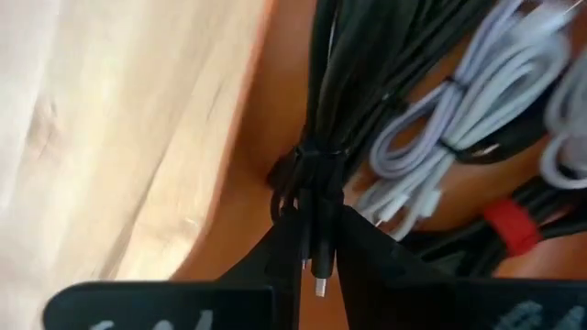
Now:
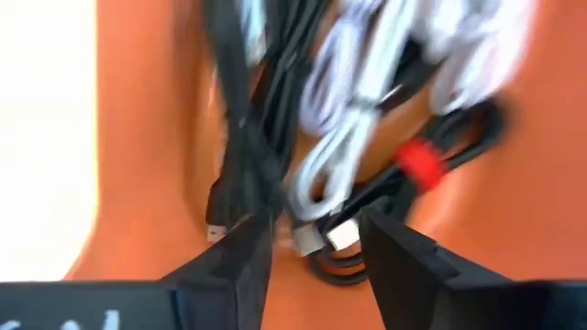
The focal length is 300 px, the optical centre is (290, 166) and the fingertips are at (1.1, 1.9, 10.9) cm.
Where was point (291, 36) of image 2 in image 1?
[398, 72]
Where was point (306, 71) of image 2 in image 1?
[399, 111]
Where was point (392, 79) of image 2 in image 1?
[488, 135]
